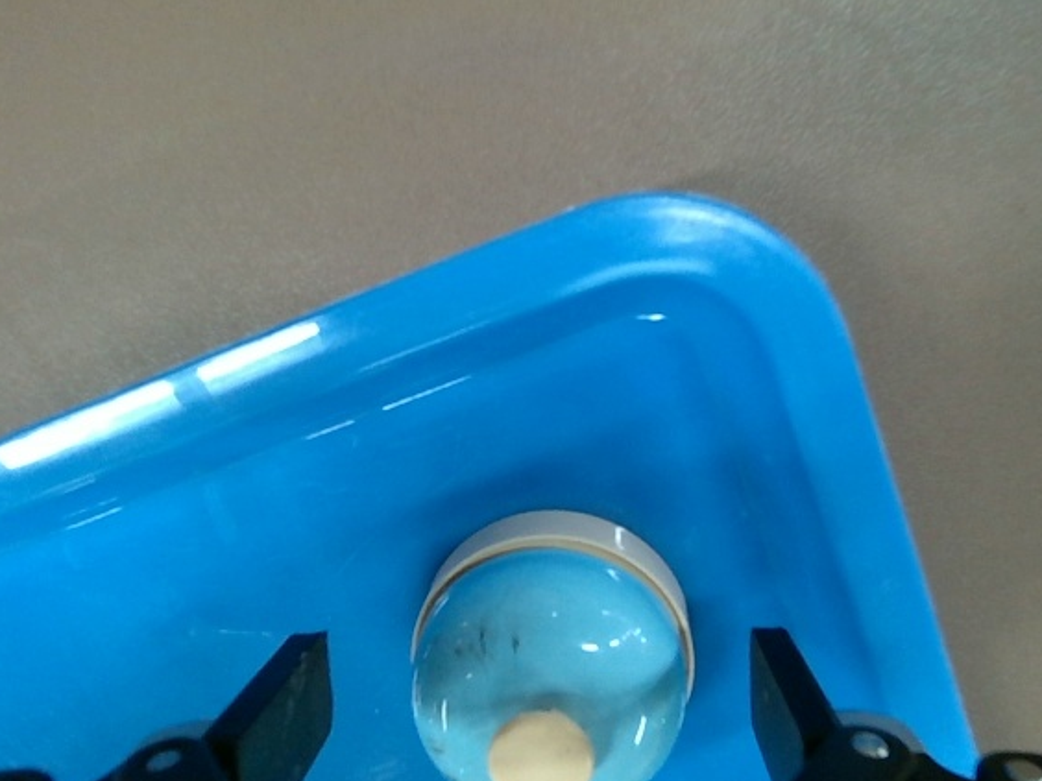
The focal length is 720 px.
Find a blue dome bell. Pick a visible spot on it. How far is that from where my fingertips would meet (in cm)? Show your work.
Where the fingertips would meet: at (539, 643), depth: about 16.4 cm
Blue dome bell: at (555, 667), depth: about 13.4 cm
Ahead = object depth - fingertip depth = 13.4 - 16.4 = -3.0 cm
Right of the fingertips: about 0.5 cm
Down from the fingertips: about -0.6 cm
Straight-line distance = sqrt(ahead^2 + right^2 + down^2) = sqrt((-3.0)^2 + 0.5^2 + (-0.6)^2) = 3.1 cm
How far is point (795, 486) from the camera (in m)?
0.139
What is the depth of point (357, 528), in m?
0.168
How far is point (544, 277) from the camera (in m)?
0.123
